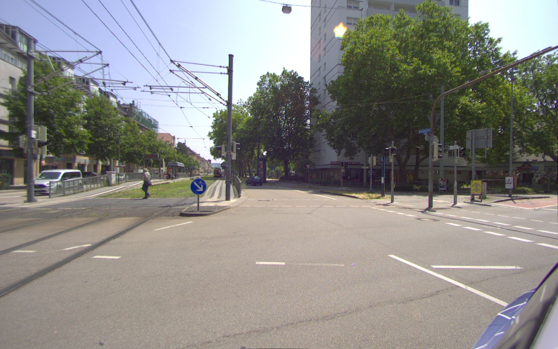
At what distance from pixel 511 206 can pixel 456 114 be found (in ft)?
47.8

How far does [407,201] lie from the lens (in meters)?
16.8

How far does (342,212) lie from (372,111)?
22876 millimetres

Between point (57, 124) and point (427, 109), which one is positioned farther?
point (57, 124)

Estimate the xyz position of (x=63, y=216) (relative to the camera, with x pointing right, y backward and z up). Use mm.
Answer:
(-7271, -9915, -1491)

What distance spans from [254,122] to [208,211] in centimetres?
5056

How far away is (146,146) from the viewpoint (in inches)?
2480

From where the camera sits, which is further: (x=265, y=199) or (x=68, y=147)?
(x=68, y=147)

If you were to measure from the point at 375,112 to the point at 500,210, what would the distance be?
71.8 feet

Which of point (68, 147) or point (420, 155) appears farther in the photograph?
point (420, 155)

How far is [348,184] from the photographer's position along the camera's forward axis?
4355 cm

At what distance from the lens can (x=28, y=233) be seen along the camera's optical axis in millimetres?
6989

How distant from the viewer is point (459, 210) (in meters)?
13.5

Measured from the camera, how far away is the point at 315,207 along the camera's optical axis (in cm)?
1301

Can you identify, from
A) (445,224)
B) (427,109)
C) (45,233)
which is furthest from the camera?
(427,109)

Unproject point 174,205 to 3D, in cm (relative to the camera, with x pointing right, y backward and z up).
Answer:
(-463, -1325, -153)

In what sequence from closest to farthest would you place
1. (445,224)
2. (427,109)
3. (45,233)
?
(45,233) → (445,224) → (427,109)

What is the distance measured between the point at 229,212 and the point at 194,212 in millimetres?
1371

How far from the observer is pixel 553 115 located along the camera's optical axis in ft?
145

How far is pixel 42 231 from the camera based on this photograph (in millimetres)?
7337

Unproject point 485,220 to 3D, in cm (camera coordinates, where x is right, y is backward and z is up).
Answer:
(714, -978, -162)

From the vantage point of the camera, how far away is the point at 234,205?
1324cm

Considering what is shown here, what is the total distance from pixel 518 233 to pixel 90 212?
1371cm
